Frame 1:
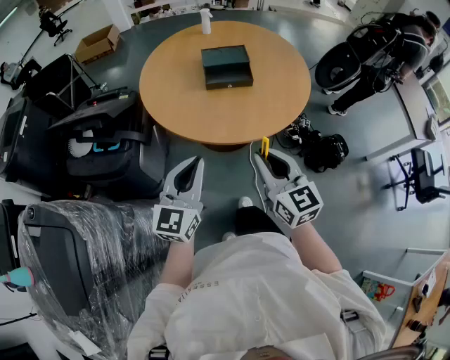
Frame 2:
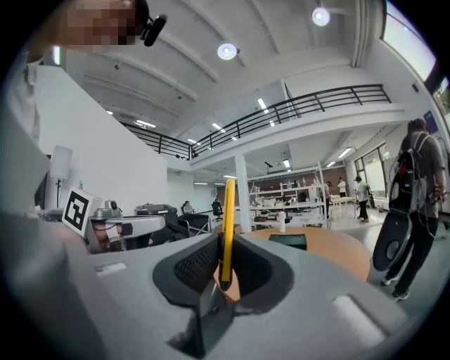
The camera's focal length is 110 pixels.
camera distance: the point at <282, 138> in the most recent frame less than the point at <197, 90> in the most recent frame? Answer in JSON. {"estimate": true}
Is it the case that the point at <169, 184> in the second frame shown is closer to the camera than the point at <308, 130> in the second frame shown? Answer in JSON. {"estimate": false}
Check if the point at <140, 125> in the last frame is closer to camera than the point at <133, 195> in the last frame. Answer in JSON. {"estimate": false}
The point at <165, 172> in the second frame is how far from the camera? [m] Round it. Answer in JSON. {"estimate_m": 2.1}
